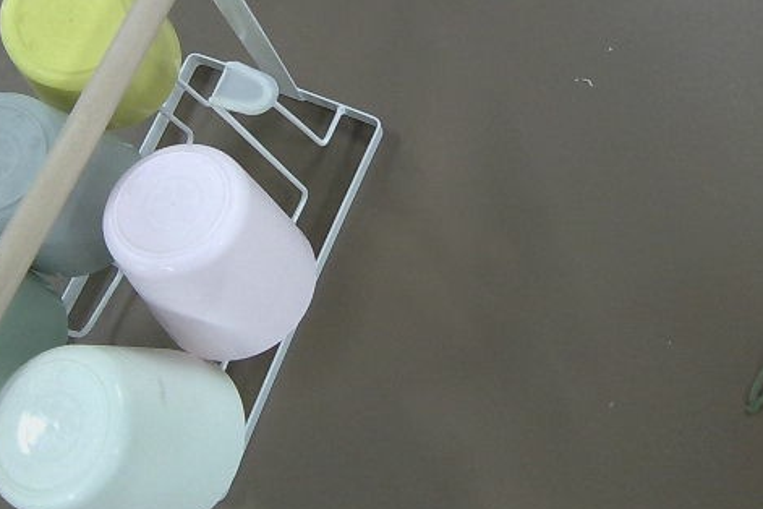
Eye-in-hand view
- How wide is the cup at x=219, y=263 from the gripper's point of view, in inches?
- 2.4 inches
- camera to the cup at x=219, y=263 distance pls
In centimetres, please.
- 28.0 centimetres
